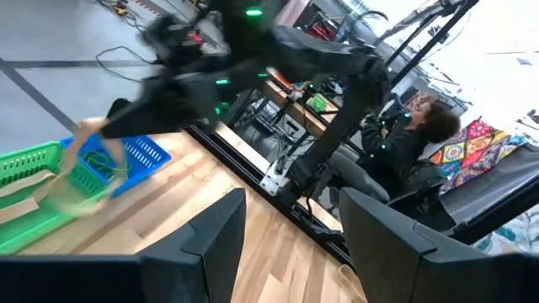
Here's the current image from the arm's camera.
Looking down the gripper's axis, the fingertips are behind the green basket at column 23, row 162 by 250mm.
Seen from the wrist camera, the green basket at column 23, row 162 is offset from the fingertips by 356mm to the left.
